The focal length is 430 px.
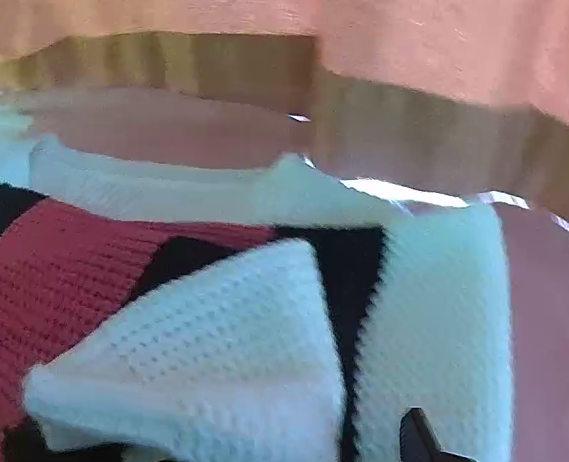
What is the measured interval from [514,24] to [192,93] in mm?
242

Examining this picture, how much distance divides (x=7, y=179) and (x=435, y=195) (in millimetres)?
289

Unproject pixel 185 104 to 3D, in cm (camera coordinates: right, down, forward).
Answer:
(-7.8, -10.3, 32.6)

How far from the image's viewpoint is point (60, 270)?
176 mm

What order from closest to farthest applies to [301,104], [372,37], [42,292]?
[42,292]
[372,37]
[301,104]

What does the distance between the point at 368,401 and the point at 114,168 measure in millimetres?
223

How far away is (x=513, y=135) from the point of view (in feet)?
0.77

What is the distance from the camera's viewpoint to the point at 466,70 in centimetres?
20.8

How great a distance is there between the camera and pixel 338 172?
0.27 m

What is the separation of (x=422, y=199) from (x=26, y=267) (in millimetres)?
231

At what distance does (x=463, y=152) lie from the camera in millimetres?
245

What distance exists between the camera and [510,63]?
0.660ft

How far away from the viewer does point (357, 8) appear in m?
0.20

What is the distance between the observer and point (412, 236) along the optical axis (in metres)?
0.18

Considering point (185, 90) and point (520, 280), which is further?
point (185, 90)

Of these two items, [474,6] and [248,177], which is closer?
[474,6]

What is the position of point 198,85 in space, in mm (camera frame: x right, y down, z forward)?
(-69, -118, 325)

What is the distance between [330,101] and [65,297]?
7.02 inches

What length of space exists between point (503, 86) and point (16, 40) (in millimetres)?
375

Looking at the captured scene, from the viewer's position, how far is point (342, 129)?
0.25m

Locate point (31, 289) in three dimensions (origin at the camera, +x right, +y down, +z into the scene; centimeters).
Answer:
(-11.5, 2.2, 16.9)

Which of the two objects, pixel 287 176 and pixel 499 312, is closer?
pixel 499 312

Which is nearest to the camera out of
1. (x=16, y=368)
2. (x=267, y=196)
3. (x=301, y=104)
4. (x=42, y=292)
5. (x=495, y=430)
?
(x=495, y=430)
